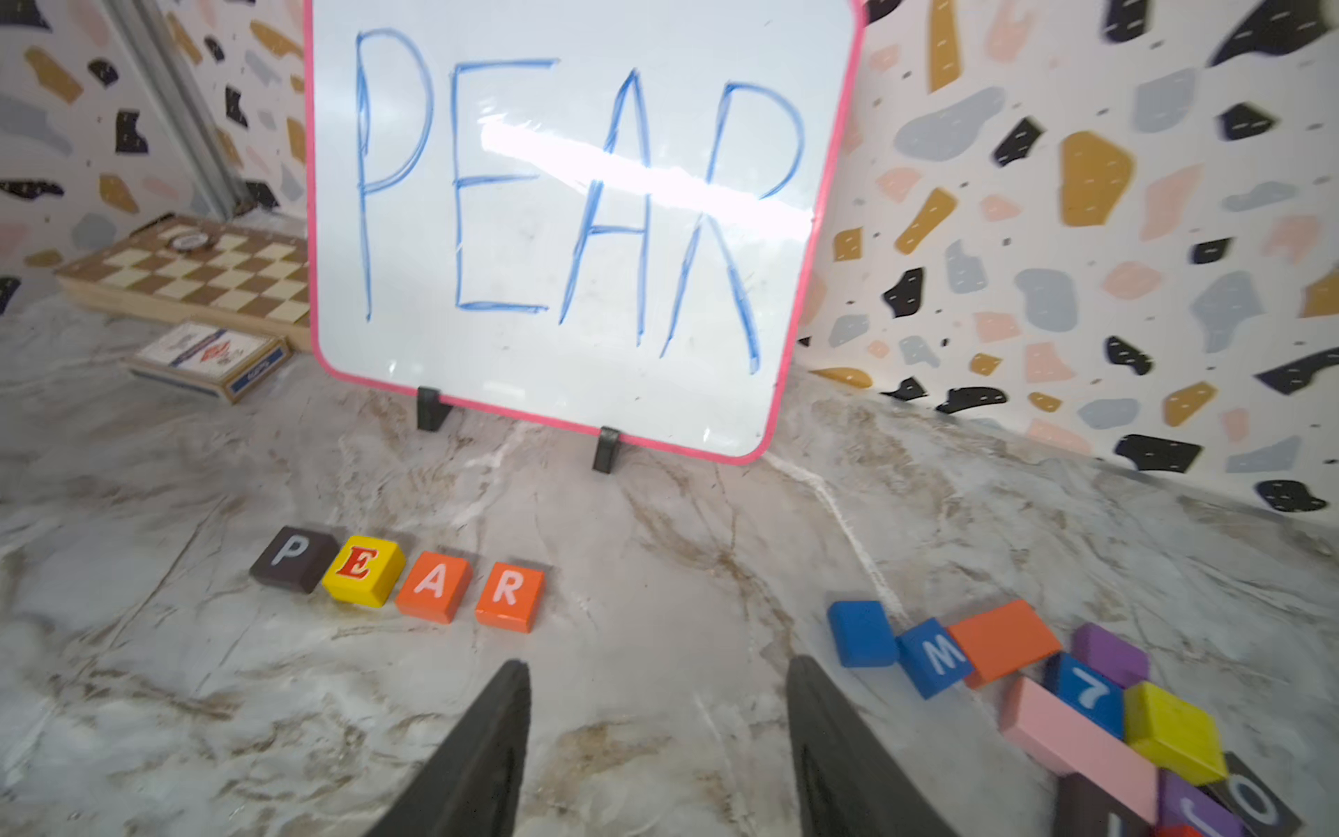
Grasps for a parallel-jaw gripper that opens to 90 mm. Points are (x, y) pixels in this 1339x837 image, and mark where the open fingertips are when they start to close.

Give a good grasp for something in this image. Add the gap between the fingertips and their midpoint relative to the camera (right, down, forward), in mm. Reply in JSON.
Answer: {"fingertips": [[417, 664], [455, 533]], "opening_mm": 75, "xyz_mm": [-129, 96, 274]}

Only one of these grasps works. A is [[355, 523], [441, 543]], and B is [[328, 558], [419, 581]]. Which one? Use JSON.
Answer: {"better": "B", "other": "misses"}

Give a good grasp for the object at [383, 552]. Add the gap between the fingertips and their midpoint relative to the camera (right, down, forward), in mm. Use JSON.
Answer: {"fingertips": [[333, 638], [402, 525]], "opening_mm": 68, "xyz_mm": [-170, 88, 276]}

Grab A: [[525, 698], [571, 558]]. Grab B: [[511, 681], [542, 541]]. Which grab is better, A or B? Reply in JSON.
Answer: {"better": "B", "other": "slips"}

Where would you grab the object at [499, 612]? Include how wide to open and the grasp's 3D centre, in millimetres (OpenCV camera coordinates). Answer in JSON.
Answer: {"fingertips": [[485, 674], [537, 541]], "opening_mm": 76, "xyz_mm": [-85, 101, 273]}

